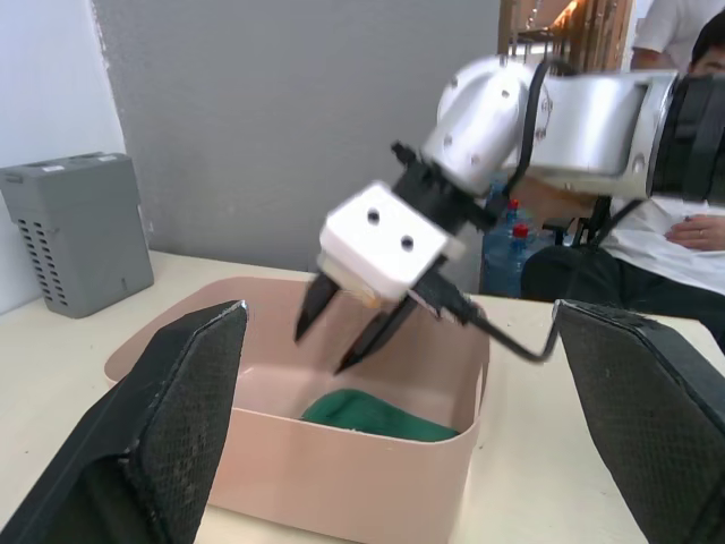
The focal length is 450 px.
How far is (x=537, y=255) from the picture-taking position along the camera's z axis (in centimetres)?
97.2

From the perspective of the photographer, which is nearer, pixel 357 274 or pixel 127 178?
pixel 357 274

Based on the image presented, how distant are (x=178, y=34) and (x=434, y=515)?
642 millimetres

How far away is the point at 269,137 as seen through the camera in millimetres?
619

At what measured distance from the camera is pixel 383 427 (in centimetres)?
30.7

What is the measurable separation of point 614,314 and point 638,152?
18.1 centimetres

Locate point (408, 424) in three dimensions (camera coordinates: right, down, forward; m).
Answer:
(0.033, 0.110, 0.318)

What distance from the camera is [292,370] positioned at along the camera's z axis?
404mm

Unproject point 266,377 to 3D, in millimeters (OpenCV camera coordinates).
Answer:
(-85, 97, 400)

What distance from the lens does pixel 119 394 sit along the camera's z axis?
0.063 metres

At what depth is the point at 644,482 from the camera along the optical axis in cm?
7.2

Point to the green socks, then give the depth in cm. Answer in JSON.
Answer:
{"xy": [380, 409], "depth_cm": 32.4}

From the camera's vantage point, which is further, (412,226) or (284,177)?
(284,177)

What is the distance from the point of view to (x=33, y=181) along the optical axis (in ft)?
1.539

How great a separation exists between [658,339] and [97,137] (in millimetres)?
746

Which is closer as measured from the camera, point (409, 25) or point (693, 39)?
point (409, 25)

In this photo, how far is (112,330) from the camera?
0.516 m

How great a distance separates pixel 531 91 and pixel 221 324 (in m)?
0.215
